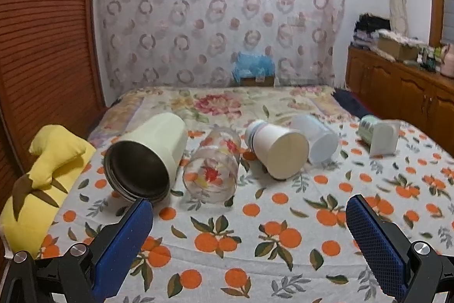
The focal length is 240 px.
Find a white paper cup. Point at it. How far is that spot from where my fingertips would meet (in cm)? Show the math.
Where the fingertips would meet: at (248, 193), depth: about 13.1 cm
White paper cup: at (283, 149), depth: about 30.9 cm
Forward = object depth - fingertip depth = 30.9 - 13.1 = 17.8 cm
Right of the fingertips: about 4.4 cm
Down from the fingertips: about -1.0 cm
Straight-line distance = sqrt(forward^2 + right^2 + down^2) = sqrt(17.8^2 + 4.4^2 + (-1.0)^2) = 18.4 cm
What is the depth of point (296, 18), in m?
2.006
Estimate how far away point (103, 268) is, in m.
0.060
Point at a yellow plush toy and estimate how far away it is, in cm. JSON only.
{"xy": [56, 149], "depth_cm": 43.5}
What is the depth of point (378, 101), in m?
1.800
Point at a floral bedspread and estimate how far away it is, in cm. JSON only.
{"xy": [265, 283], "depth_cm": 18.8}
